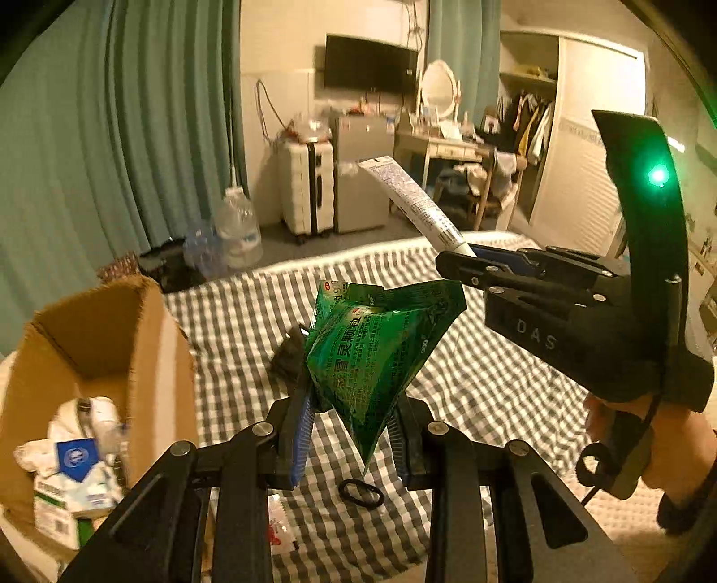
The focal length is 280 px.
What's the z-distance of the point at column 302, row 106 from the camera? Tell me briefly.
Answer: The point at column 302, row 106 appears at a camera distance of 146.4 cm.
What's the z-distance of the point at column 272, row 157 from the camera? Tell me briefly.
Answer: The point at column 272, row 157 appears at a camera distance of 163.2 cm.
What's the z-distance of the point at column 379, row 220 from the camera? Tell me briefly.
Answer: The point at column 379, row 220 appears at a camera distance of 186.4 cm.
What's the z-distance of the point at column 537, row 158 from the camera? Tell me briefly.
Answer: The point at column 537, row 158 appears at a camera distance of 167.4 cm.
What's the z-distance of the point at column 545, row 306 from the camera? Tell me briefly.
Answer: The point at column 545, row 306 appears at a camera distance of 9.5 cm.
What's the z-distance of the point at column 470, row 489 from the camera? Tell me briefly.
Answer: The point at column 470, row 489 appears at a camera distance of 5.1 cm.
